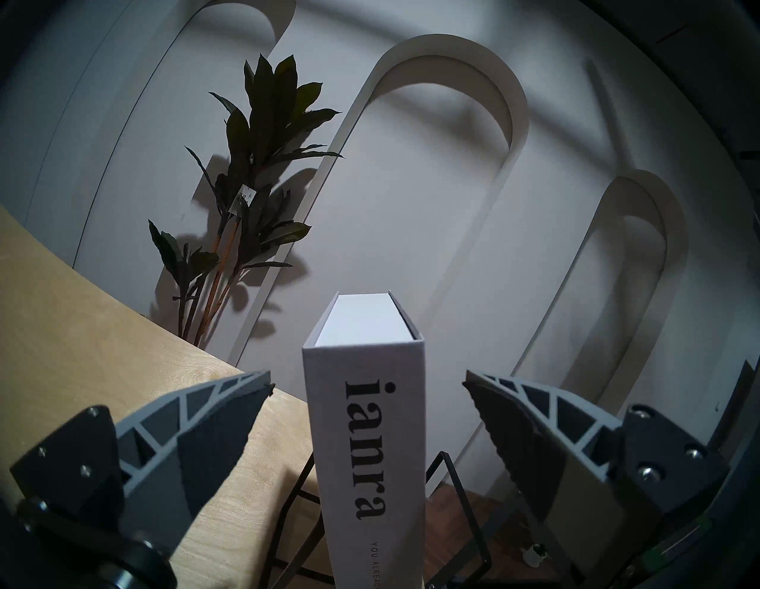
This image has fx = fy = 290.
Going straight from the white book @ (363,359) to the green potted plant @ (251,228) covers 1.25 meters.
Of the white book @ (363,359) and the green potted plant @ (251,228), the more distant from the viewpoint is the green potted plant.
